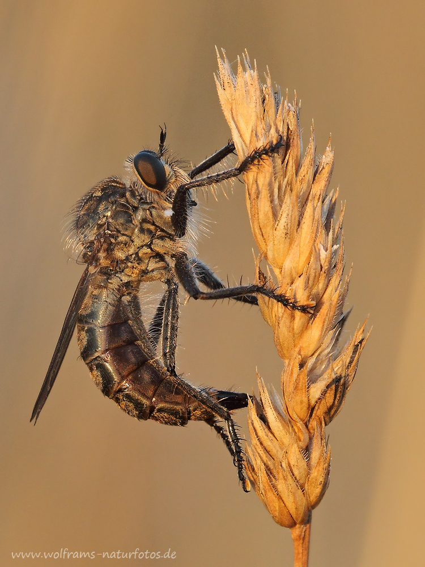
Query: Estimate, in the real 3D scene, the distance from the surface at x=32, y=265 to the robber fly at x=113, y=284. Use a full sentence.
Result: The 3D distance between the surface at x=32, y=265 and the robber fly at x=113, y=284 comes to 0.007 m.
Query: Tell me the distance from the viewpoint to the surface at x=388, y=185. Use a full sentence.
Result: The distance from the camera to the surface at x=388, y=185 is 0.032 m.
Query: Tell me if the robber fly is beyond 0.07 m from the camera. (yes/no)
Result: no
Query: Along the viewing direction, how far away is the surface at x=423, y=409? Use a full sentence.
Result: The surface at x=423, y=409 has a depth from the camera of 0.028 m.
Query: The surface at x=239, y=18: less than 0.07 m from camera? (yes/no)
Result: yes
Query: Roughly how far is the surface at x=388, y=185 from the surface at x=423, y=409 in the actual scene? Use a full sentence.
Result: The distance from the surface at x=388, y=185 to the surface at x=423, y=409 is 0.011 m.
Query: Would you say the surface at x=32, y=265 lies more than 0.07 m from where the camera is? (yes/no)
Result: no
